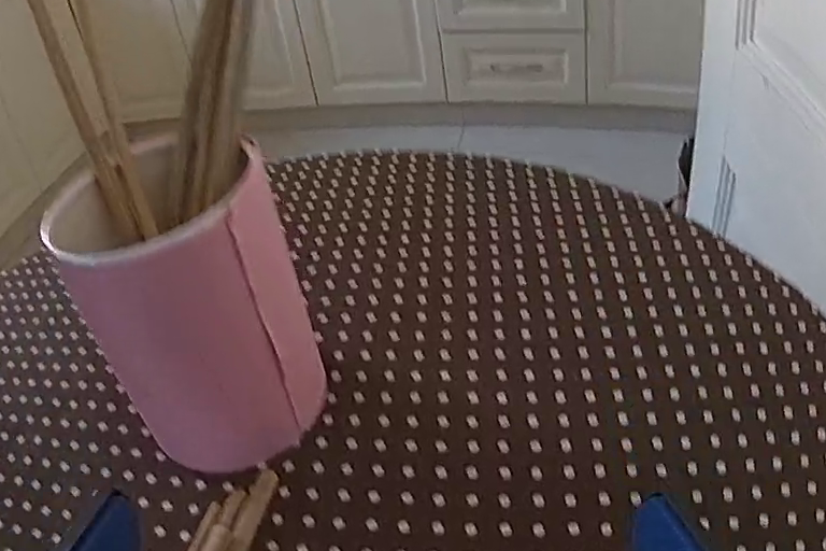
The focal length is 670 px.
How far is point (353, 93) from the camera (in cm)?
187.4
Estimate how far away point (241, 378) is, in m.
0.224
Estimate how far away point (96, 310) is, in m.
0.199
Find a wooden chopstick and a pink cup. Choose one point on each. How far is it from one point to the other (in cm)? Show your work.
Wooden chopstick: at (223, 548), depth ~ 22.0 cm
Pink cup: at (199, 315), depth ~ 20.2 cm
Difference in the image plane ~ 8.2 cm
Depth difference = 22.0 - 20.2 = 1.8 cm
Total distance = sqrt(difference in the image plane**2 + depth difference**2) = sqrt(8.2**2 + 1.8**2) = 8.4 cm
